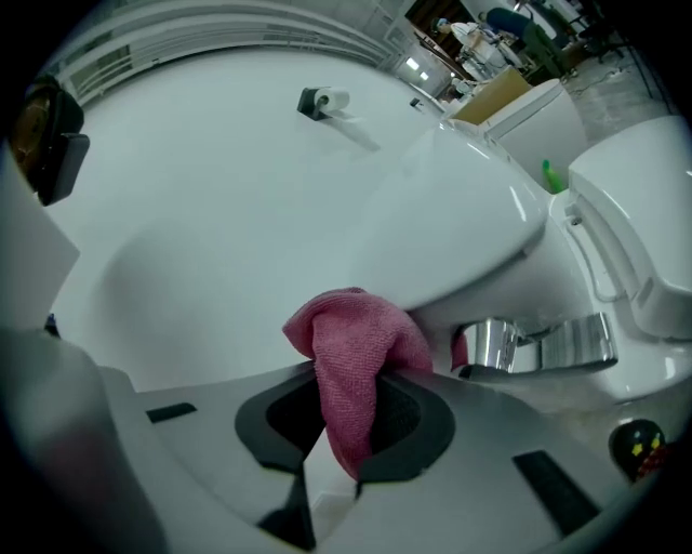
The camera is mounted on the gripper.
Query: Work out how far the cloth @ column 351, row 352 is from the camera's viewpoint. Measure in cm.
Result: The depth is 8.1 cm.
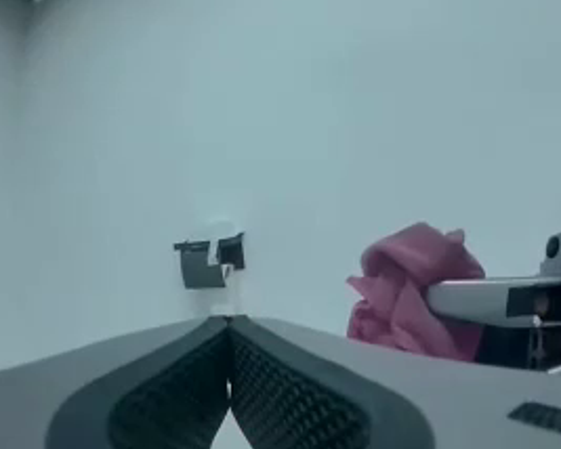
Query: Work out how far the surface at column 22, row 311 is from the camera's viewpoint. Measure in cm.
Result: The depth is 122.3 cm.
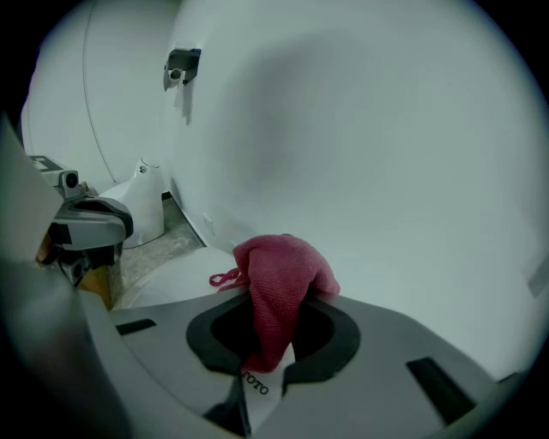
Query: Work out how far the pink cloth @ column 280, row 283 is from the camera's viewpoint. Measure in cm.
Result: The depth is 7.9 cm.
